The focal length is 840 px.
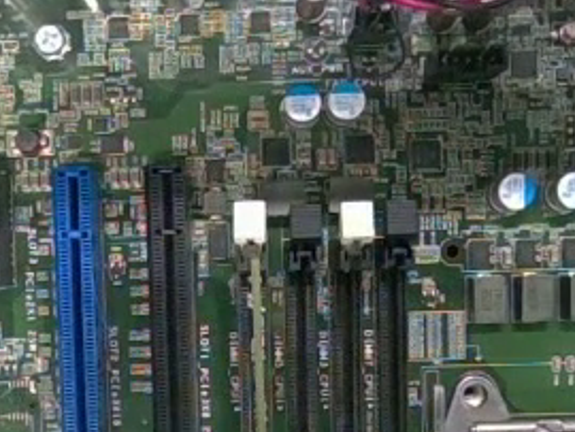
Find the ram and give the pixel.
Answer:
[258,422]

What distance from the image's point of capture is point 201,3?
0.639 ft

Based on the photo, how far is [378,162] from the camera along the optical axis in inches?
7.60

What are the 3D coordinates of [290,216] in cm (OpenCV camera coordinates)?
(0.1, 0.0, 17.6)

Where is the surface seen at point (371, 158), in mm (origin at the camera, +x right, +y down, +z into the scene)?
(19, -12, 193)

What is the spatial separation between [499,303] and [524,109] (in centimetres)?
4.4

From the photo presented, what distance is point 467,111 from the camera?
7.66 inches

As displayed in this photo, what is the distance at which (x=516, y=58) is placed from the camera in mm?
196

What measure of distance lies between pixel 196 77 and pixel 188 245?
0.124 ft

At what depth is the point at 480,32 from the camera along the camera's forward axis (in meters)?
0.195

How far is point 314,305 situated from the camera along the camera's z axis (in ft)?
0.619

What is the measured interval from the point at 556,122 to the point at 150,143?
0.091 metres

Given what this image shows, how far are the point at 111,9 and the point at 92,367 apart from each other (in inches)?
3.18

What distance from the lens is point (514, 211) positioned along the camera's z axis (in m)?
0.193

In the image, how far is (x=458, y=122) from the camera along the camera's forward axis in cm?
19.4
